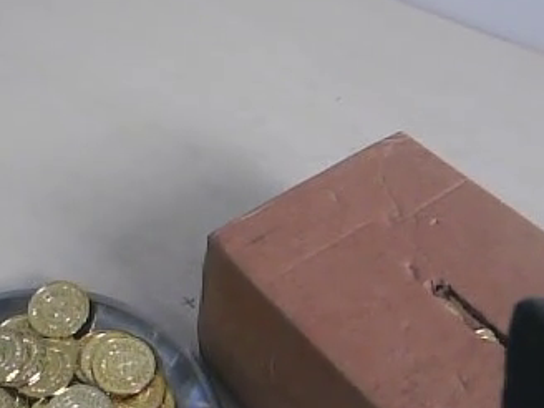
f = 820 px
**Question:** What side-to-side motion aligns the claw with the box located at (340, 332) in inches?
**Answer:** 2.4 right

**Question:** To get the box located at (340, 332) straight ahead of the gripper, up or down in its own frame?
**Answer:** down

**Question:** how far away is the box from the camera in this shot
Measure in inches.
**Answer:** 13.6

